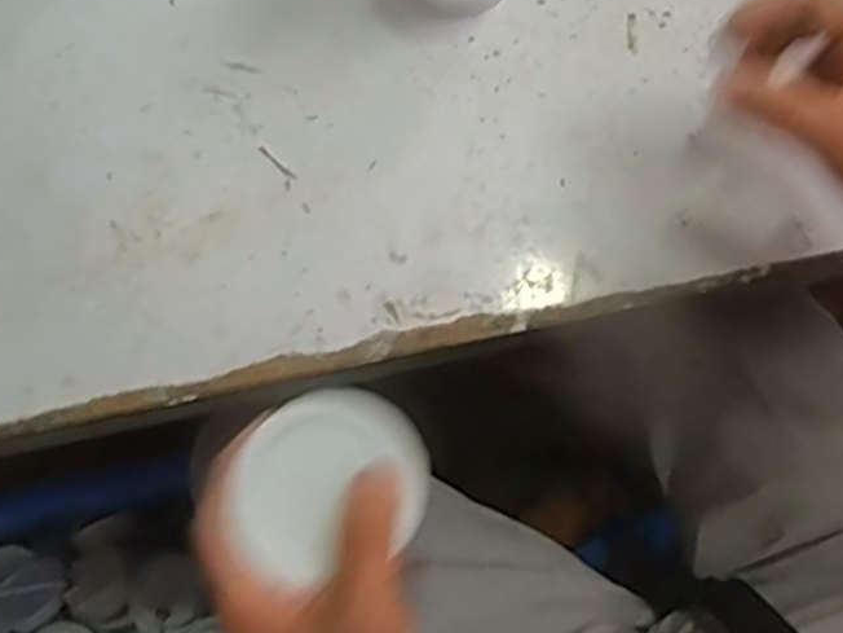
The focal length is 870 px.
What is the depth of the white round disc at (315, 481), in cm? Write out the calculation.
Opposite edges: (225, 490), (429, 490)
True size ≈ 8.1 cm
Apparent size = 429 - 225 = 204 px
Distance from the camera = focal length × true size / apparent size = 870 × 8.1 / 204 = 34.5 cm
